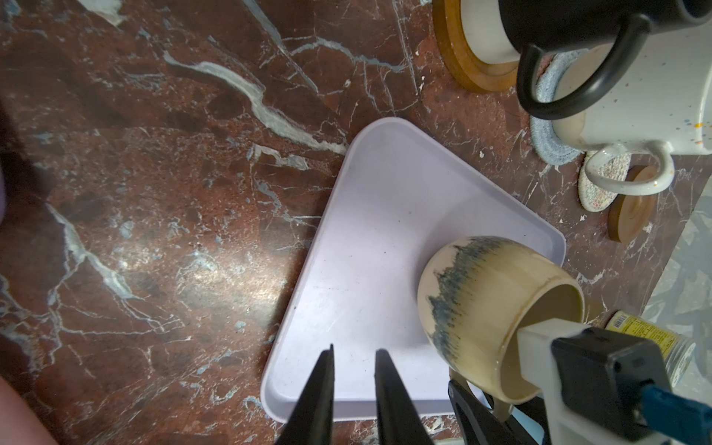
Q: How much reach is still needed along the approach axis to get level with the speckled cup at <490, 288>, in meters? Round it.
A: roughly 0.06 m
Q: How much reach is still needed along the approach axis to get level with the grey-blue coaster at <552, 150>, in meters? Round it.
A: roughly 0.20 m
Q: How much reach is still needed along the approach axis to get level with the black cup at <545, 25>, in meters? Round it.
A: roughly 0.11 m
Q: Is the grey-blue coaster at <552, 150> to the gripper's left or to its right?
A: right
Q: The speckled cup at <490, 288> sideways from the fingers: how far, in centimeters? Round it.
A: right 9 cm
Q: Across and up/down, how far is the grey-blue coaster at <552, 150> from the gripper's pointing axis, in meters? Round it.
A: right 0.21 m, up 0.03 m
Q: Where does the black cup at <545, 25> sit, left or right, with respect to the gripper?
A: right
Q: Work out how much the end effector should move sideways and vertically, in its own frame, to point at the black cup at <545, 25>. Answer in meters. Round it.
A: right 0.11 m, up 0.12 m
